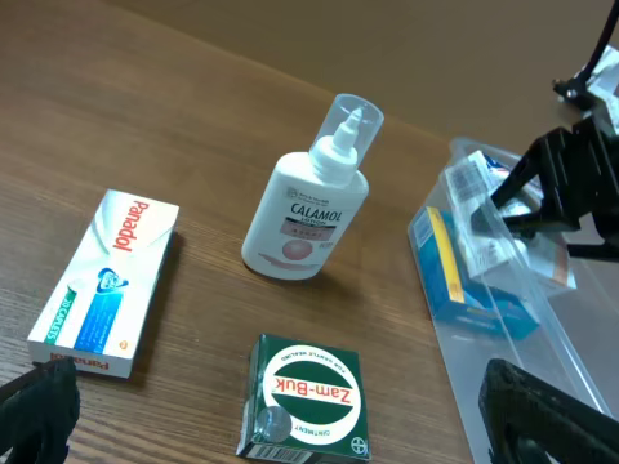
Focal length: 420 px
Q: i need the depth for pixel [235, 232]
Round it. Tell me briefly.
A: About 33 cm from the camera.
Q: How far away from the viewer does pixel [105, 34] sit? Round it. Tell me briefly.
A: Its depth is about 48 cm.
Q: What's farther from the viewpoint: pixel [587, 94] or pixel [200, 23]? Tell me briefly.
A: Pixel [200, 23] is further away.
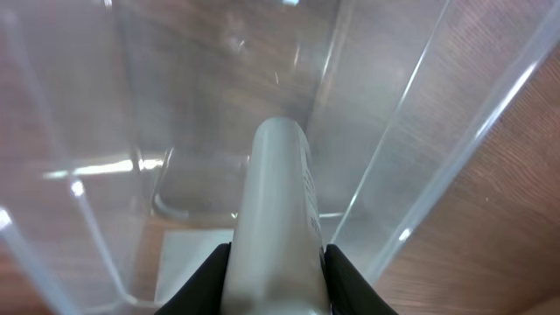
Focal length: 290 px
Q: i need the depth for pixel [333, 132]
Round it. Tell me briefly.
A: About 20 cm from the camera.
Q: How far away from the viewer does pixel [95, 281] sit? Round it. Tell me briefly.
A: Its depth is about 27 cm.
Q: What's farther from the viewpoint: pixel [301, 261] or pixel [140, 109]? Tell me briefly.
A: Pixel [140, 109] is further away.
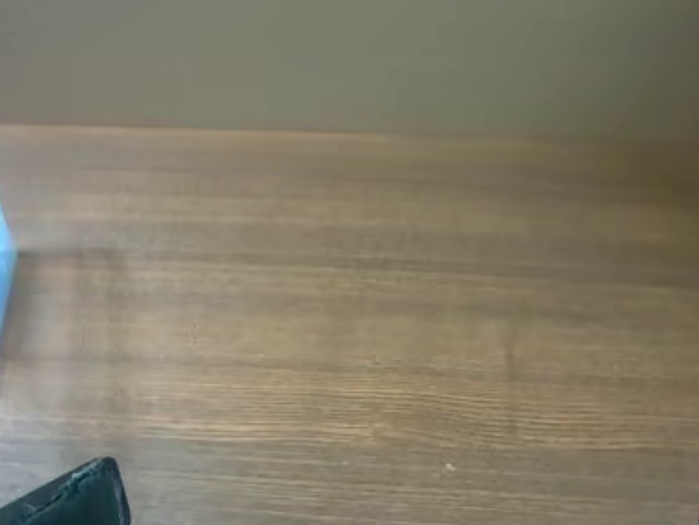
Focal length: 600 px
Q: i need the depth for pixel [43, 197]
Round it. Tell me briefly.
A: About 53 cm from the camera.
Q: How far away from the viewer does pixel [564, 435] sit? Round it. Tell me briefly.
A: Its depth is about 30 cm.
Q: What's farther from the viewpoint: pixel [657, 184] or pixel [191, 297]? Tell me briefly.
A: Pixel [657, 184] is further away.
